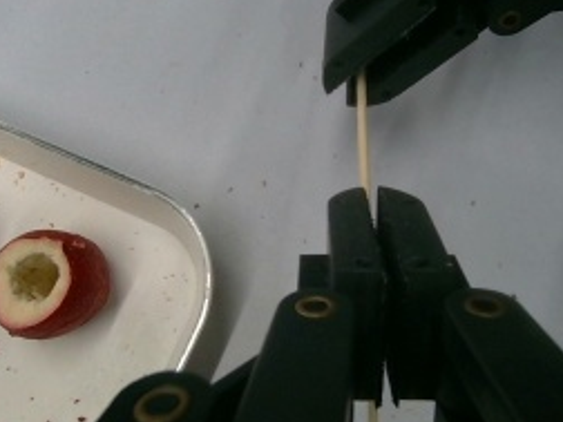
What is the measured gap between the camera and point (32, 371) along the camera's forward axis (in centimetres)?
15.1

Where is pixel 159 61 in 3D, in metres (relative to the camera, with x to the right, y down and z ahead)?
(-0.043, -0.054, 0.177)

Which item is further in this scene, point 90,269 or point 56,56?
point 56,56

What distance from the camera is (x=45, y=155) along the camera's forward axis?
0.16 meters

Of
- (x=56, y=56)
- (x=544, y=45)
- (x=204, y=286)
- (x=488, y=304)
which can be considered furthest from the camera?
(x=56, y=56)

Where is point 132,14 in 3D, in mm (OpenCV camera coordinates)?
(-55, -73, 184)

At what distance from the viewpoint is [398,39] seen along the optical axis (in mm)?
126

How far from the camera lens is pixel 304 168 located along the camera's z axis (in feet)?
0.53

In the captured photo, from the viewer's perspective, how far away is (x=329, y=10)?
5.38 inches

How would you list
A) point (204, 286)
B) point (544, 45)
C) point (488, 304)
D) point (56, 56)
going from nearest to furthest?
point (488, 304) → point (204, 286) → point (544, 45) → point (56, 56)

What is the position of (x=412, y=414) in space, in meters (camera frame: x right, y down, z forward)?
(0.037, 0.058, 0.136)

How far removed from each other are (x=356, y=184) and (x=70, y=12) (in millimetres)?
127

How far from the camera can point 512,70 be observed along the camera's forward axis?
16.0 centimetres

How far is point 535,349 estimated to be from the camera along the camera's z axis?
2.29 inches

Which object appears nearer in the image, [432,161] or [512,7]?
[512,7]

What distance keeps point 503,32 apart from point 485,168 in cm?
4.9

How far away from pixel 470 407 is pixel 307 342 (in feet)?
0.08

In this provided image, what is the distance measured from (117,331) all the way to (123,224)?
0.109ft

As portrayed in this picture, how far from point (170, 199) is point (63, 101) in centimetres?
6.8

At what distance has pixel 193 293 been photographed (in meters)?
0.15

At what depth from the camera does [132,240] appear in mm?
158

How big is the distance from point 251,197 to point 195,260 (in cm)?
2.7

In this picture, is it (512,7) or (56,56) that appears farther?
(56,56)
